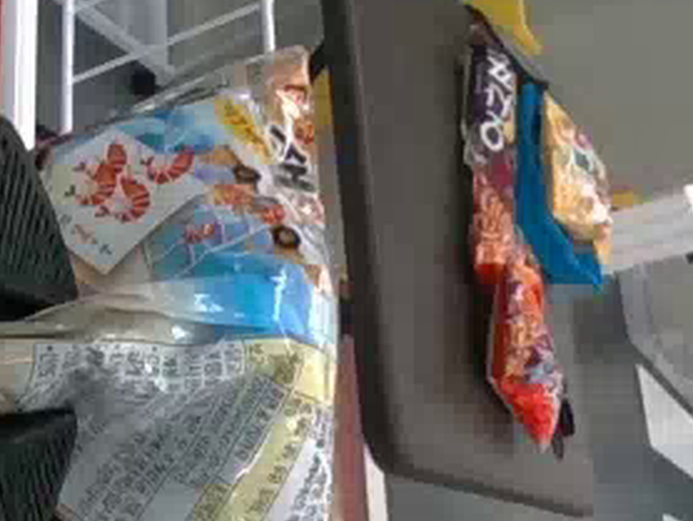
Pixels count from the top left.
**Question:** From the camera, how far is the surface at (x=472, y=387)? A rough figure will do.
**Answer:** 45 inches.

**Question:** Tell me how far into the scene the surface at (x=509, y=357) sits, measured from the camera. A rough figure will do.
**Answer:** 45 inches.

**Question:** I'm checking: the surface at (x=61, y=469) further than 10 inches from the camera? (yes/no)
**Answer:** No.

